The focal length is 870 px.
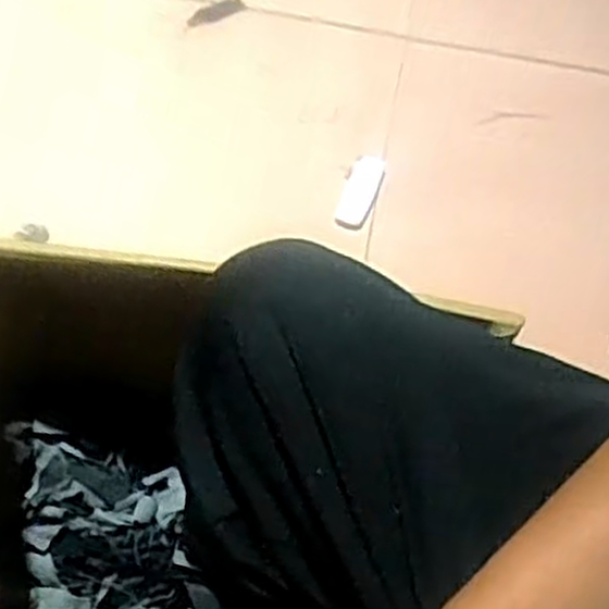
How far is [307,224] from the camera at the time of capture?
137.7cm

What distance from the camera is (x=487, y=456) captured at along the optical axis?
0.487 metres

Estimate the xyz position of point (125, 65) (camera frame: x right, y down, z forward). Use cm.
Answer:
(-27.2, -34.9, 136.6)

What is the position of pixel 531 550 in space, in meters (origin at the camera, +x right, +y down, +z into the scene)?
(0.107, 0.117, 0.403)

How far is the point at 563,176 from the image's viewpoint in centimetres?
123.0

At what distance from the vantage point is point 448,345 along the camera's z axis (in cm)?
51.9

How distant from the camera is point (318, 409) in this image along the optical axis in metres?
0.498

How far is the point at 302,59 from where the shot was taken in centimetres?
124.0

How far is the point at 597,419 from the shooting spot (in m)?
0.503

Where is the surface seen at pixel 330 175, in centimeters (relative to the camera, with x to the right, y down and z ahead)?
(3.3, -17.3, 126.3)

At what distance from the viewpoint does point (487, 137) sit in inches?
45.42

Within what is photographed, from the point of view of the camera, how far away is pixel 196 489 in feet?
1.732

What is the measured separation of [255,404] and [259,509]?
0.069 metres

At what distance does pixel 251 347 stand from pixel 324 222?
87.2cm

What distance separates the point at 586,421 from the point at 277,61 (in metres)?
0.862
